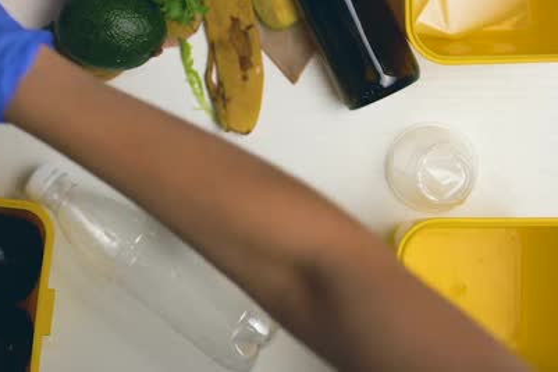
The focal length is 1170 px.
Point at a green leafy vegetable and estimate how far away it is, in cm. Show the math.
Position in the image: (194, 77)
Edges: (181, 39), (210, 117)
Size in pixels = √((210 − 181)² + (117 − 39)²) = 83 px
Physical size ≈ 7.2 cm
Depth = focal length × physical size ÷ size in pixels = 1170 × 7.2 ÷ 83 = 101.5 cm
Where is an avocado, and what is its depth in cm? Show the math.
Position in the image: (110, 27)
Edges: (56, 24), (166, 29)
Size in pixels = √((166 − 56)² + (29 − 24)²) = 110 px
Physical size ≈ 9.0 cm
Depth = focal length × physical size ÷ size in pixels = 1170 × 9.0 ÷ 110 = 95.7 cm
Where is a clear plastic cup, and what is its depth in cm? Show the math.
Position in the image: (432, 169)
Edges: (387, 156), (475, 181)
Size in pixels = √((475 − 387)² + (181 − 156)²) = 91 px
Physical size ≈ 8.0 cm
Depth = focal length × physical size ÷ size in pixels = 1170 × 8.0 ÷ 91 = 102.9 cm
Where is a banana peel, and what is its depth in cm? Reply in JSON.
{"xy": [233, 35], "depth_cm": 101.6}
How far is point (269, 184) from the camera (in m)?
0.741
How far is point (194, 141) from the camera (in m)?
0.749
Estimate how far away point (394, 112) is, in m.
1.028
